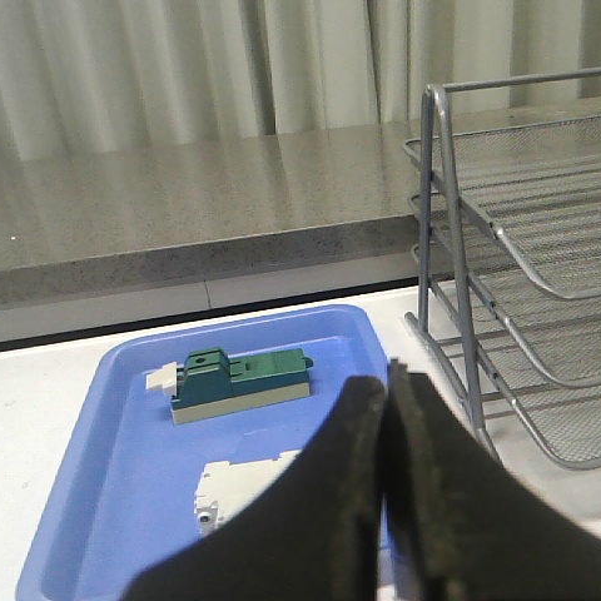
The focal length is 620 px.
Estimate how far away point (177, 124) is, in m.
1.129
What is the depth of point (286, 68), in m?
1.123
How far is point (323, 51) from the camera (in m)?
1.102
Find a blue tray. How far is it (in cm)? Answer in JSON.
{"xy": [118, 510], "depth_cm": 43.9}
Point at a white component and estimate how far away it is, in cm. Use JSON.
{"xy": [229, 487], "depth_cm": 40.6}
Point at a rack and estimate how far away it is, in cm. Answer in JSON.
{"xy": [550, 219], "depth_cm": 51.4}
